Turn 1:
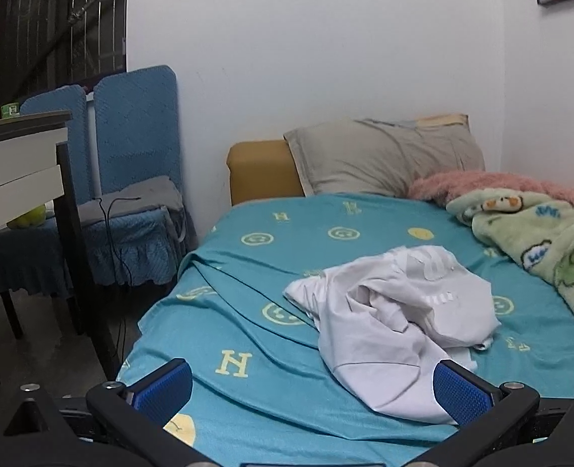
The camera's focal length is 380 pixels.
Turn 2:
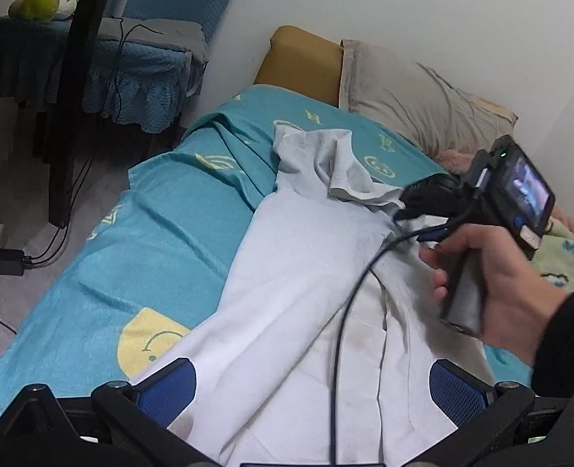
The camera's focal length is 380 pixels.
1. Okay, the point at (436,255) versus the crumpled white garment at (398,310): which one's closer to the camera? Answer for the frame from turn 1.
The crumpled white garment at (398,310)
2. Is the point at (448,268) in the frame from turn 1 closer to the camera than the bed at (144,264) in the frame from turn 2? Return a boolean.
False
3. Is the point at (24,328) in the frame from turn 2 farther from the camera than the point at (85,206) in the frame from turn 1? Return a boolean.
False
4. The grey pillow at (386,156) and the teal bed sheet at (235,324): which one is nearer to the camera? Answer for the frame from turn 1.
The teal bed sheet
